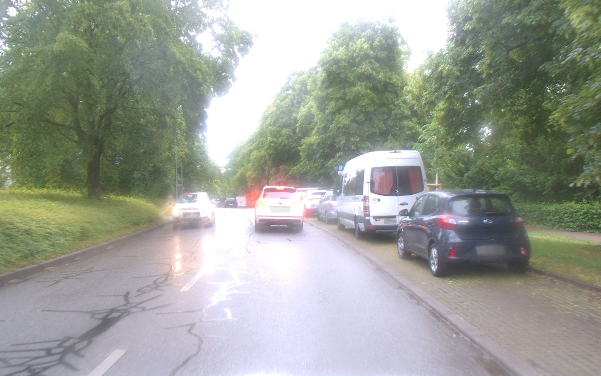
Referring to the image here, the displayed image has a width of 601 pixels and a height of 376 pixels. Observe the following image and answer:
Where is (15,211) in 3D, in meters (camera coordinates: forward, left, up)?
(12.40, 6.60, -0.52)

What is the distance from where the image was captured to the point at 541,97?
1553 centimetres

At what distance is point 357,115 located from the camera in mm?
37783

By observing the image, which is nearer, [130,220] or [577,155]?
[577,155]

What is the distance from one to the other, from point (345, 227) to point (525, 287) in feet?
44.5

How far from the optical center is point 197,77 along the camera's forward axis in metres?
19.3

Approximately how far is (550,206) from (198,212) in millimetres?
18714

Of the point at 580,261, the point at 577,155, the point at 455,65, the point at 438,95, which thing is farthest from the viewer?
the point at 455,65

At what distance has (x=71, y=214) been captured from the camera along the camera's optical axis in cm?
1584

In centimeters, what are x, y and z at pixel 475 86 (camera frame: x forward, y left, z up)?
(1247, -413, 228)

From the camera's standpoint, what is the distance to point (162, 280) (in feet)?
30.5

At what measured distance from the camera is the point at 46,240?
12.6m

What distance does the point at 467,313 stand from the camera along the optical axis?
664 centimetres

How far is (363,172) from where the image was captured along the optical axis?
15073 mm

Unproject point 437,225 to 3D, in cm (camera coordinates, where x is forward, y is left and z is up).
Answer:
(956, -248, -64)

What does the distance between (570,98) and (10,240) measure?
34.2ft

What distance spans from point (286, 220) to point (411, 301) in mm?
11214

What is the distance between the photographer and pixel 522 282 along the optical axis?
8.64 metres

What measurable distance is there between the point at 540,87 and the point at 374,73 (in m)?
25.2

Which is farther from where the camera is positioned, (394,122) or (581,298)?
(394,122)

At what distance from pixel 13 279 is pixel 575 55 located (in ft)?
32.3

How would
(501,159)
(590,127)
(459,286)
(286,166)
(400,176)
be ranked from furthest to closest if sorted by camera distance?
(286,166) > (501,159) > (400,176) > (459,286) > (590,127)
